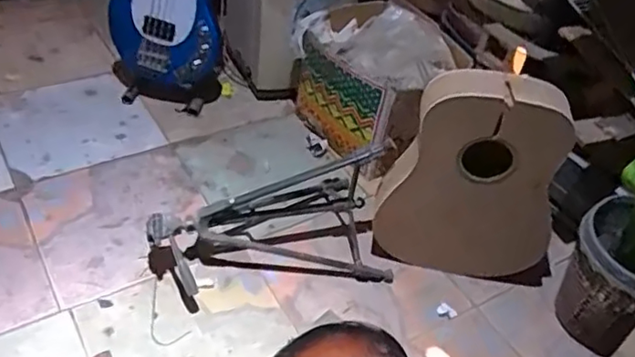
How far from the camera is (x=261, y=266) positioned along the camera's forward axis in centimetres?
138.3

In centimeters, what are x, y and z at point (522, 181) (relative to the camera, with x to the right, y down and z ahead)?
(41.7, 0.6, 120.0)

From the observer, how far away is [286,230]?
145.3cm

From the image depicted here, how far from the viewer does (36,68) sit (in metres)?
1.86

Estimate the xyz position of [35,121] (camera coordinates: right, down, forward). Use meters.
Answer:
(-0.806, -0.162, 1.679)

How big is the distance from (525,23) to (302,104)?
62.4 cm

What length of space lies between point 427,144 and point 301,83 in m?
0.57

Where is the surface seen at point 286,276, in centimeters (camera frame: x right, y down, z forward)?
(-7.0, 22.4, 135.4)

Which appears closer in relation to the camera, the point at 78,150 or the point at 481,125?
the point at 481,125

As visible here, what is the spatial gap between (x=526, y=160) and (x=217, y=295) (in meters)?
0.71

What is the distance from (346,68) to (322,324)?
63.0 centimetres

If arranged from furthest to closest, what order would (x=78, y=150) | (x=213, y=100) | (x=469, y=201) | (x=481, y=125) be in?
(x=213, y=100), (x=78, y=150), (x=469, y=201), (x=481, y=125)

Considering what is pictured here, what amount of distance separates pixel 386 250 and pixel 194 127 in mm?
718

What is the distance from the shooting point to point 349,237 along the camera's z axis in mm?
1478

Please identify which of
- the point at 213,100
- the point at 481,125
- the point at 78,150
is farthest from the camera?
the point at 213,100

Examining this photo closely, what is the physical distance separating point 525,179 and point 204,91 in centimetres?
93.5

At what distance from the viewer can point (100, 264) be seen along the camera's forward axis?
4.323 ft

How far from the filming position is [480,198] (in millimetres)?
1243

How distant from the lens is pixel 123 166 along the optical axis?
155.0 cm

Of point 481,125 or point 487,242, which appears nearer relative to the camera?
point 481,125

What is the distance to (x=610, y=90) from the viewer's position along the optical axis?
1354 millimetres

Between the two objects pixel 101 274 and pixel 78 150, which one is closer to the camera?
pixel 101 274

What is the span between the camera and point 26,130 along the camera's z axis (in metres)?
1.68
